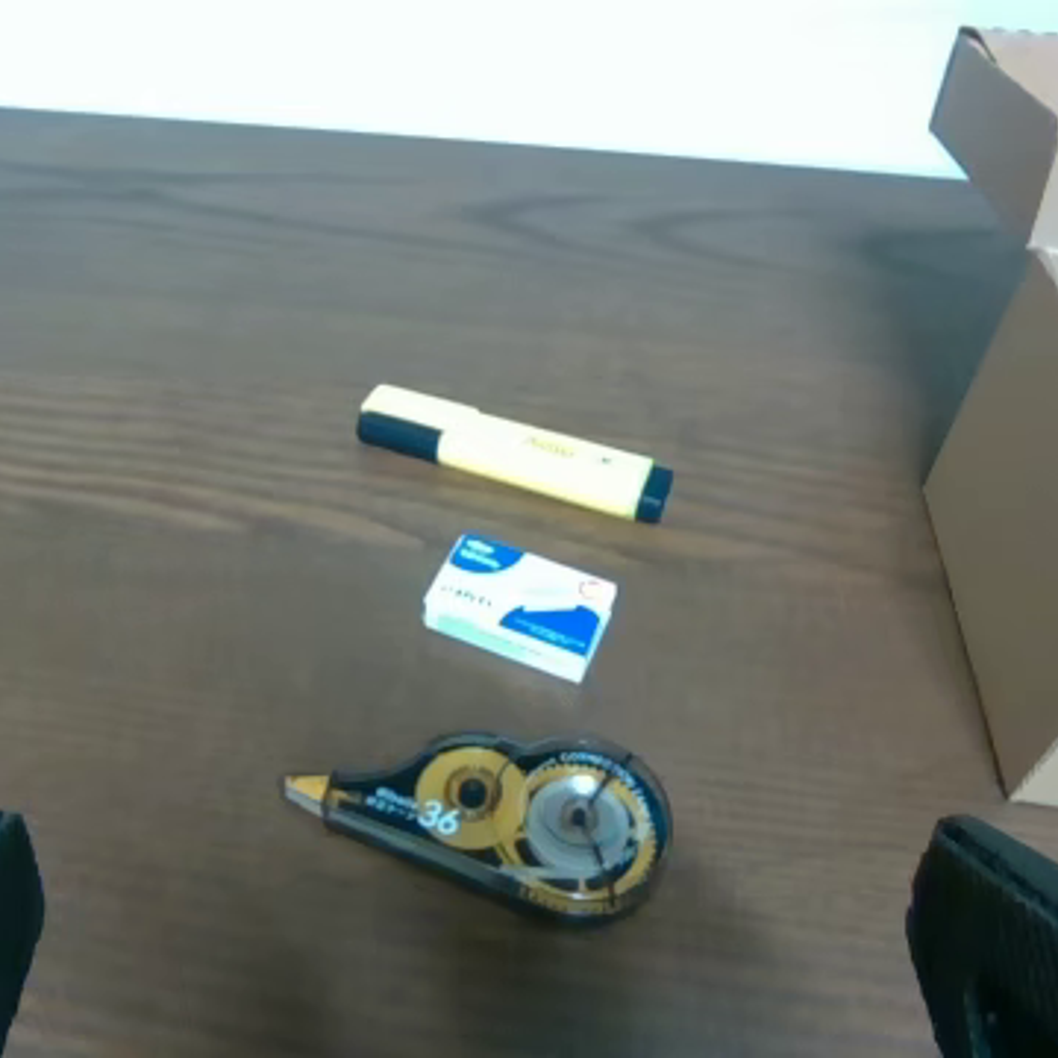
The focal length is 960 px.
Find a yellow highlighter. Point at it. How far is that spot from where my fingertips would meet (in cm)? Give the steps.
Where the fingertips would meet: pixel (459, 868), depth ≈ 9.5 cm
Yellow highlighter: pixel (609, 480), depth ≈ 33.6 cm
Forward = object depth − fingertip depth = 33.6 − 9.5 = 24.1 cm
Right of the fingertips ≈ 5.0 cm
Down from the fingertips ≈ -5.1 cm
Straight-line distance = √(forward² + right² + down²) = √(24.1² + 5.0² + (-5.1)²) = 25.1 cm
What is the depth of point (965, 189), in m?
0.563
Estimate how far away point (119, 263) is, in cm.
45.7
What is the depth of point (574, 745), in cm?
25.8
